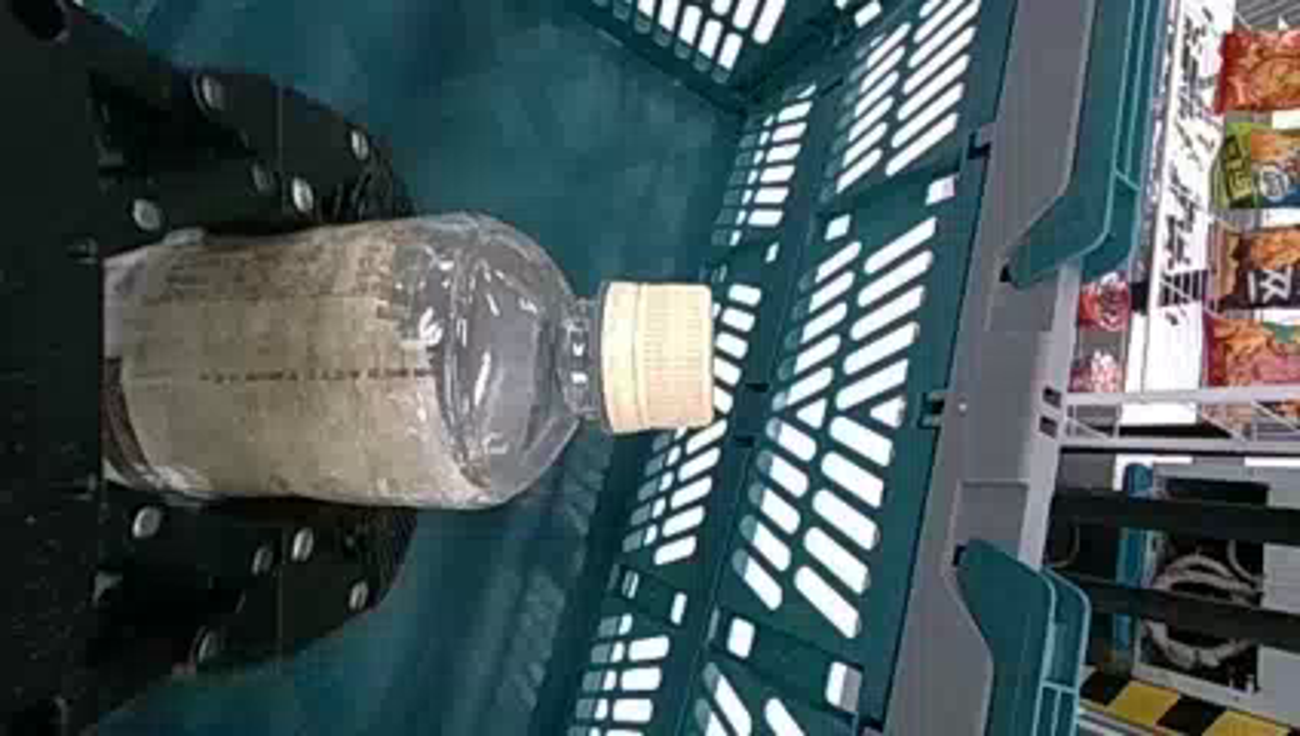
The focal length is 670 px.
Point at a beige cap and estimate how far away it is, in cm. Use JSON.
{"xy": [660, 357], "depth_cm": 13.8}
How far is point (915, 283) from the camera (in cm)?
22.8
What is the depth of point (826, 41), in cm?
34.8
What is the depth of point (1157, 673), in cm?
158.8
